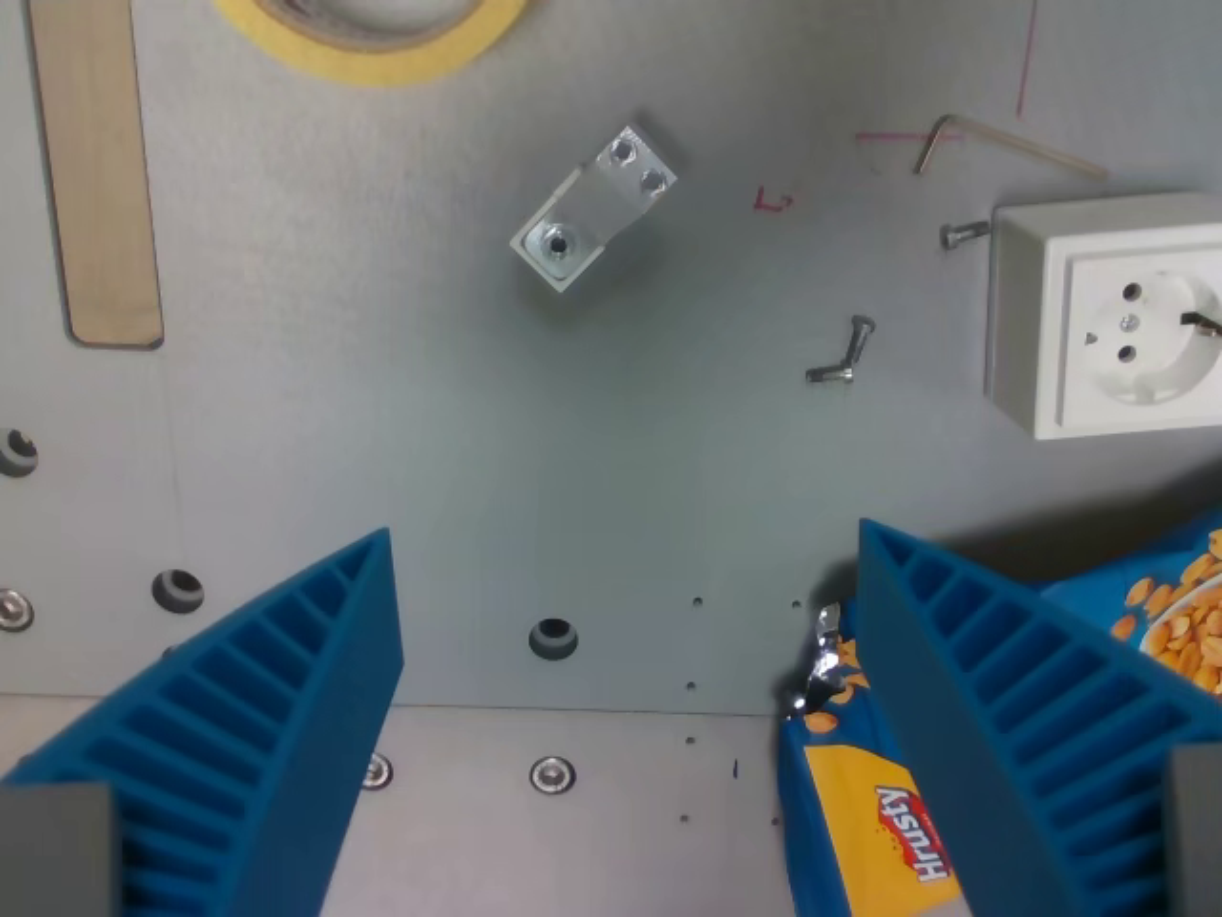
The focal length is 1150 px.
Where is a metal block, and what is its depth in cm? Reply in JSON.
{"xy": [594, 205], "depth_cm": 34.6}
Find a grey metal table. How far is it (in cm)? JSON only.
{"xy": [573, 478], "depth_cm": 40.7}
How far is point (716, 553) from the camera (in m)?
0.42
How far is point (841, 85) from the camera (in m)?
0.36
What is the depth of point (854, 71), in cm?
35.4
